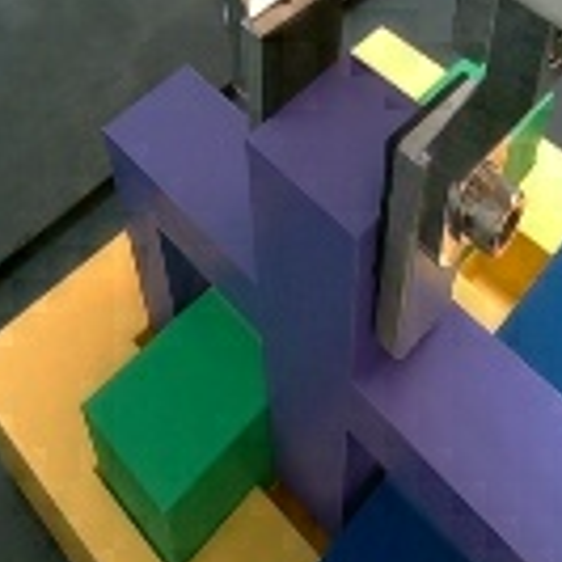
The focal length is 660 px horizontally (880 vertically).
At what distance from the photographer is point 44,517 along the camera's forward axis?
0.805 feet

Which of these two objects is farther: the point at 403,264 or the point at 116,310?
the point at 116,310

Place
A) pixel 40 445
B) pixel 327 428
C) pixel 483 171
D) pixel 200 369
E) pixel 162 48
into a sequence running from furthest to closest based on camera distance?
pixel 162 48
pixel 40 445
pixel 200 369
pixel 327 428
pixel 483 171

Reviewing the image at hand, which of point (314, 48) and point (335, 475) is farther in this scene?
point (335, 475)

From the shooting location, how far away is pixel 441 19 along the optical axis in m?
0.451

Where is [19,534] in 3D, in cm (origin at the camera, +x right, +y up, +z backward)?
(-10.2, -7.4, -25.3)

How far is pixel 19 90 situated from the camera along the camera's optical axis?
329mm

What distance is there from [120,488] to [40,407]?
4.6 centimetres

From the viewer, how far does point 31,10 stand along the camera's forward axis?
33.5 centimetres

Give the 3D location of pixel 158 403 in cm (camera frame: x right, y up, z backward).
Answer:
(-3.5, -2.6, -18.7)

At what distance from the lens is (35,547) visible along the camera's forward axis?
250mm

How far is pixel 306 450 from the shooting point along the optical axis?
0.182 meters

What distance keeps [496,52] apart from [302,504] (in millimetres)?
133

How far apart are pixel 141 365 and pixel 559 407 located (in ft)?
0.375

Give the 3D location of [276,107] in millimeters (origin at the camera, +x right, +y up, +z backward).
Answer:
(-1, 26, -141)

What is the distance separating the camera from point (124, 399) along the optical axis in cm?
18.7

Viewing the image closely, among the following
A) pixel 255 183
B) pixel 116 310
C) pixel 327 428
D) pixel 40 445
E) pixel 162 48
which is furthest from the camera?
pixel 162 48

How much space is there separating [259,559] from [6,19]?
9.48 inches

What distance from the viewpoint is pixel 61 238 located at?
1.116 feet

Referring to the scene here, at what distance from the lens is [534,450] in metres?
0.135

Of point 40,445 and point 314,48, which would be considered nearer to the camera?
point 314,48

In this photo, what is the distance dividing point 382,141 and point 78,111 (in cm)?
24.6

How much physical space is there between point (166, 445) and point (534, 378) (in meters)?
0.096
